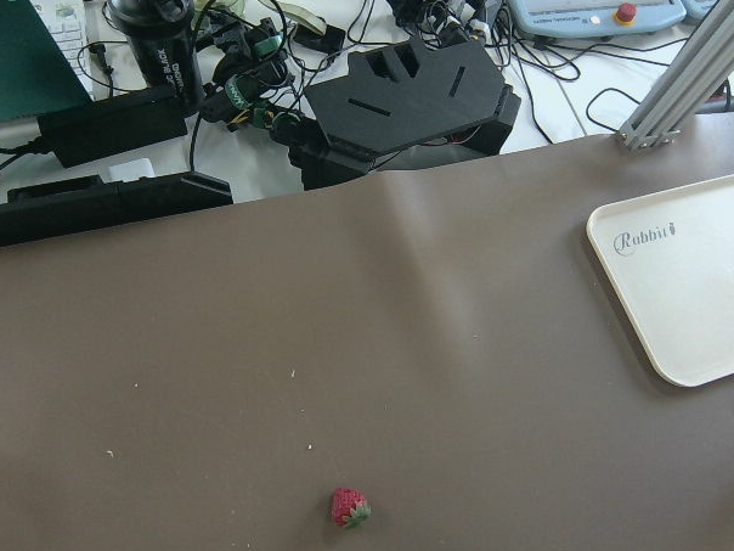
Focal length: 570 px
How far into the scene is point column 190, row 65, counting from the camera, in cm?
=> 72.9
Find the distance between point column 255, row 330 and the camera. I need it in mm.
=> 570
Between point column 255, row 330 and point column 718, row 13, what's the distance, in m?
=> 0.548
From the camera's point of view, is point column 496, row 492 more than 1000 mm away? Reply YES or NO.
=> NO
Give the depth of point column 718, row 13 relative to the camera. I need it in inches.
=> 21.2
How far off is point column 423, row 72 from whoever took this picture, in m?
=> 0.705
